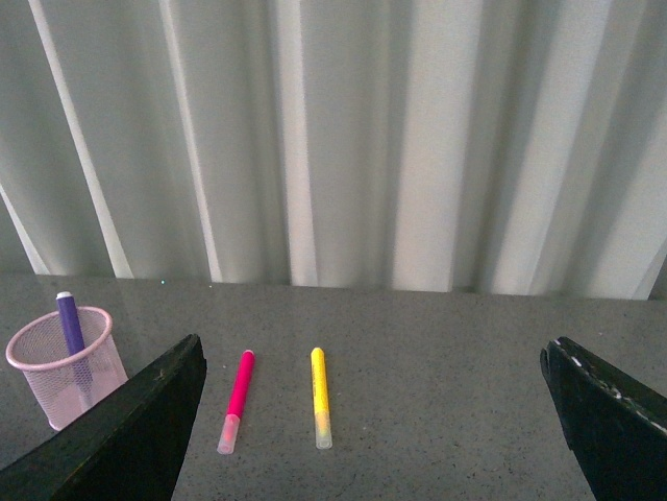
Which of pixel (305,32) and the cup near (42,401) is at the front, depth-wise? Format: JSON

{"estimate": "cup near (42,401)"}

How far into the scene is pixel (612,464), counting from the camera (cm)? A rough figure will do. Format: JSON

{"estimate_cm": 8}

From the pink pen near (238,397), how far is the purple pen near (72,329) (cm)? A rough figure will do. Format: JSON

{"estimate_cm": 18}

